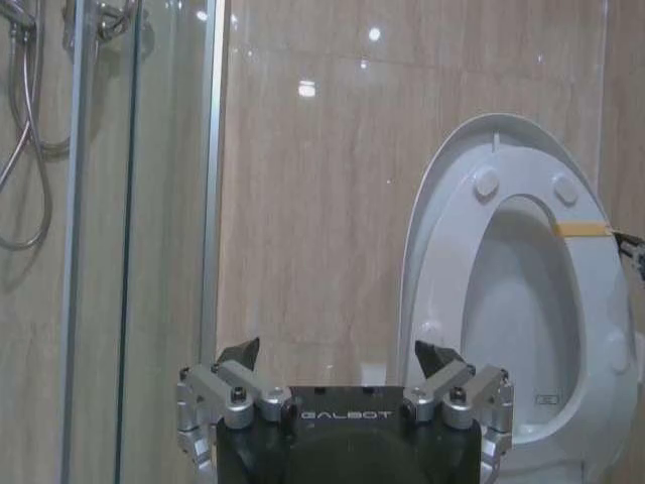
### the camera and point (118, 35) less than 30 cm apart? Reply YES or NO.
NO

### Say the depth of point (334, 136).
87.8 cm

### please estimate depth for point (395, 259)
87.6 cm

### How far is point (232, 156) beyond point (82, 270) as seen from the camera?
45.7 cm

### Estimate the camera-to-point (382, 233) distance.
87.8 cm

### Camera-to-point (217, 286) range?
82.9 cm

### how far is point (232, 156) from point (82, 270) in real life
50.1 cm

